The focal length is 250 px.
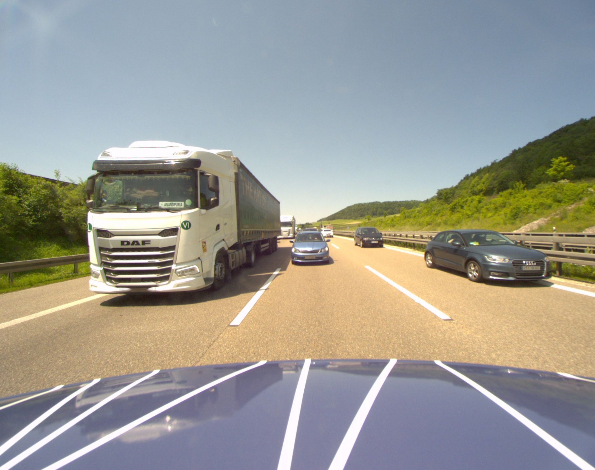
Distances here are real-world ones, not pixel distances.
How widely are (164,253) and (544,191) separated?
54.7m

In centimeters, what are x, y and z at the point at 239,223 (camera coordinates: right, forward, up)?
(-195, 855, 37)

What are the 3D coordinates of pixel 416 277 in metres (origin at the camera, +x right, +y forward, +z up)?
(3.88, 8.09, -1.39)

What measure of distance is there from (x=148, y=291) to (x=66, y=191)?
16.3 meters

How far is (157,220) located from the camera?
17.4 feet

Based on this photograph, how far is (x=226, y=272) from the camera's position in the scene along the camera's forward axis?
729 centimetres

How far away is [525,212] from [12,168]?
55.3 metres

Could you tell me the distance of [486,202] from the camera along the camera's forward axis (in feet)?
166

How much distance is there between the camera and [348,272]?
939 centimetres

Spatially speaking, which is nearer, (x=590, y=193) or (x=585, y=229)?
(x=585, y=229)

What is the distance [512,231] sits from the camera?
35286 millimetres

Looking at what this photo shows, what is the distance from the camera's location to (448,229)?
51.4m

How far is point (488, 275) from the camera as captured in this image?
6220mm

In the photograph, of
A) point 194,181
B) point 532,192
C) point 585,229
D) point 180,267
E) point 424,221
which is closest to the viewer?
point 180,267

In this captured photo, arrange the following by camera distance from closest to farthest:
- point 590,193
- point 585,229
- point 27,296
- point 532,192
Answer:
point 27,296 → point 585,229 → point 590,193 → point 532,192

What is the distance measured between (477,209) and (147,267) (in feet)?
205

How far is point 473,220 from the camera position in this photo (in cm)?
4852

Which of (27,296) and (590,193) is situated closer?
(27,296)

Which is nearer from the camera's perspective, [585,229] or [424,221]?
[585,229]

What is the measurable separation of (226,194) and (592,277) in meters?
10.6

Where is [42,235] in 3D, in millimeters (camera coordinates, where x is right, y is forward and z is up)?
(-12540, 12994, -6)

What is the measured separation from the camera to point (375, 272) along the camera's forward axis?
30.3 ft

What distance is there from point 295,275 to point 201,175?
4.82m
